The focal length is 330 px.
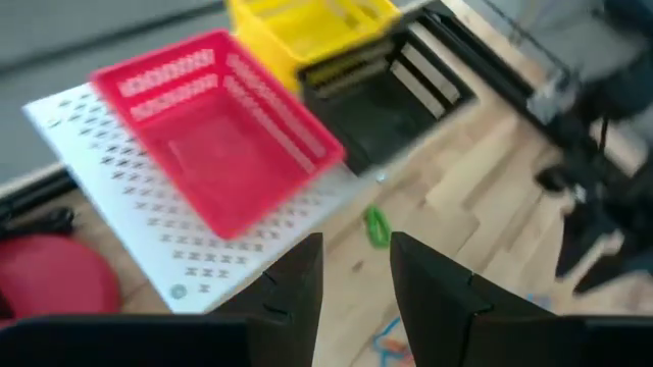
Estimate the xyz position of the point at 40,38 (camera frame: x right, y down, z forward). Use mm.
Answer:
(-1235, -636, 1399)

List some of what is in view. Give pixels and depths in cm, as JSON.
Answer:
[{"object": "holey plastic red basket", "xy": [219, 144], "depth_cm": 29.0}]

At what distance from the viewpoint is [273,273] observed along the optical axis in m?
0.074

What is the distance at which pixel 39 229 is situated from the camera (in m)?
0.320

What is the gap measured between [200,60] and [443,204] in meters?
0.374

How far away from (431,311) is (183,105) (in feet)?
0.954

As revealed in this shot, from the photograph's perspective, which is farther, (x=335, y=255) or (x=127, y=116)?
(x=335, y=255)

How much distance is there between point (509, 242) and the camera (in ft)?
1.604

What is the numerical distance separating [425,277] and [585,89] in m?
0.652

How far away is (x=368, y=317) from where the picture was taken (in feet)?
1.277

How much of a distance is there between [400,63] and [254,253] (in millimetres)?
259

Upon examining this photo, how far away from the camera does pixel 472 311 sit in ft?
0.196

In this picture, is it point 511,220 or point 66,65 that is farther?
point 66,65

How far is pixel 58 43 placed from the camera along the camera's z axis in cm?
141.1

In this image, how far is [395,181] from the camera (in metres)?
0.487

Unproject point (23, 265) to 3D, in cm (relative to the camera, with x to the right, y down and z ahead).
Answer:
(-28.4, 7.3, 30.4)

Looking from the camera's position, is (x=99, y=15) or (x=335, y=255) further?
(x=99, y=15)

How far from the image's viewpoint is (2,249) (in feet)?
1.000
